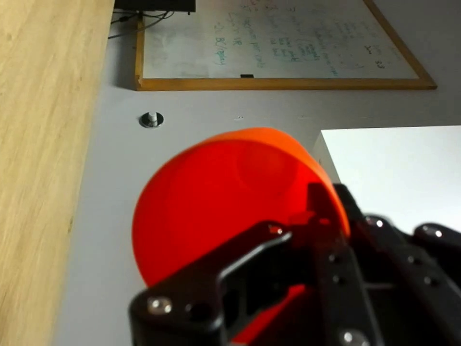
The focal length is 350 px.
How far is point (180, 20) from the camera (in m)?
1.39
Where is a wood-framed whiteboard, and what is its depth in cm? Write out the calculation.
Pixel: (248, 44)
Edges: (136, 45), (404, 44)
Size in the image = sqrt((404 - 136)^2 + (45 - 44)^2) = 268 px
Actual size: about 102.1 cm
Distance from the camera = focal length * actual size / size in the image = 350 * 102.1 / 268 = 133.3 cm
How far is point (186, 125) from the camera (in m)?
1.06
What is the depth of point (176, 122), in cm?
106.1
